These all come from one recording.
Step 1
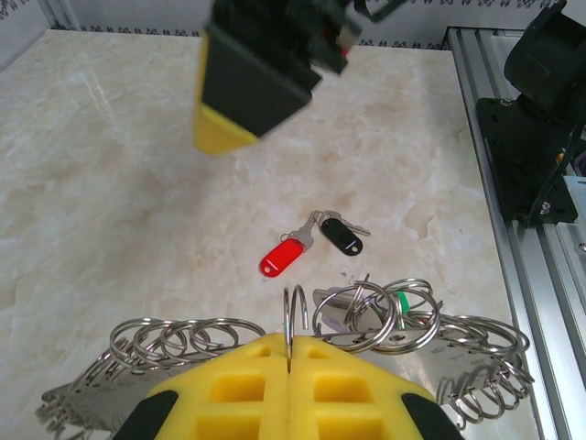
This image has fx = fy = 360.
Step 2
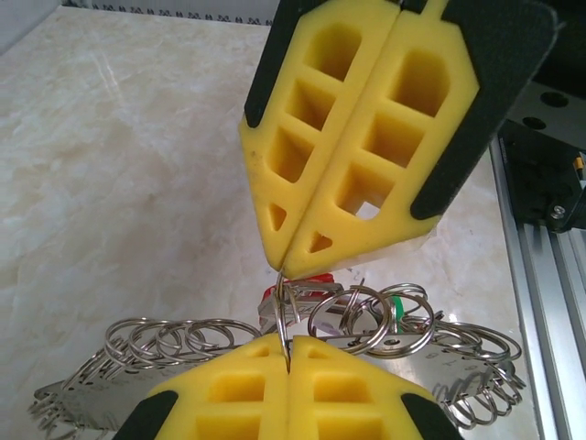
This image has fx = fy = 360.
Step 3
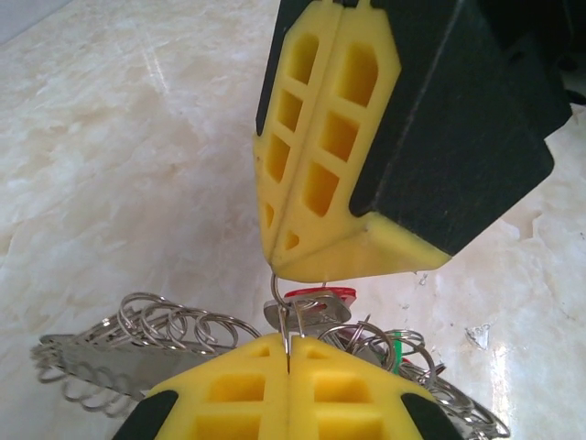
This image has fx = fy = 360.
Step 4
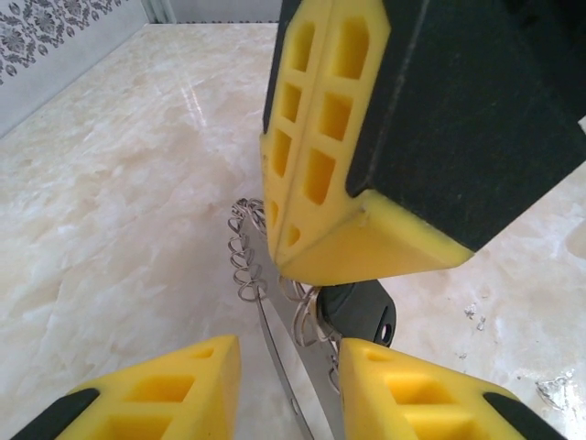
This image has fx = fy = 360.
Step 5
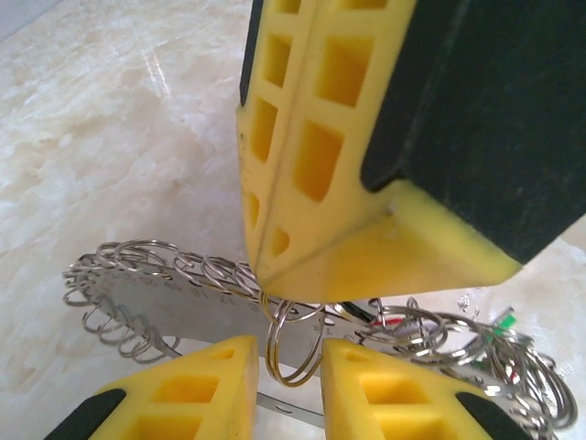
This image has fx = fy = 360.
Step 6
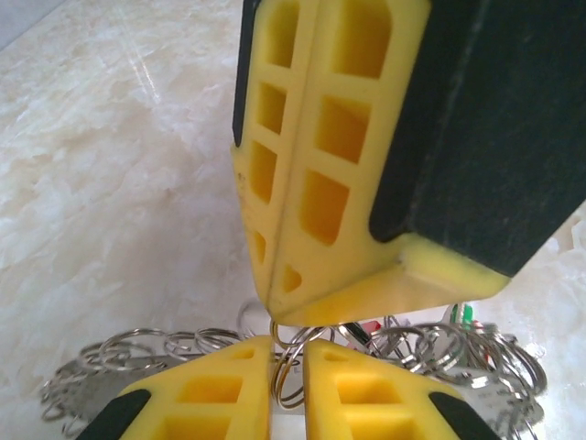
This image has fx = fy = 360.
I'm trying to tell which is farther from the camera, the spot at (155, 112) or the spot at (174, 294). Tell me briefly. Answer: It would be the spot at (155, 112).
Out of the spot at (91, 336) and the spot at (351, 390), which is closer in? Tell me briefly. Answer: Closer: the spot at (351, 390)
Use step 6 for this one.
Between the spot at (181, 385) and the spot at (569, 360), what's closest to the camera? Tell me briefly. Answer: The spot at (181, 385) sits closer.
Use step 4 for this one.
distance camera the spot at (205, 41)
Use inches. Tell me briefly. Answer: It's roughly 22.1 inches from the lens.
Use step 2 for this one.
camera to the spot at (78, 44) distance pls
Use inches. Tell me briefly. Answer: Close to 22.2 inches.
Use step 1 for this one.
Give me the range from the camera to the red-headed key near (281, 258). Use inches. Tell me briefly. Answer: About 13.3 inches.
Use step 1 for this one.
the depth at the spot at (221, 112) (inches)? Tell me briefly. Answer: 7.1 inches.
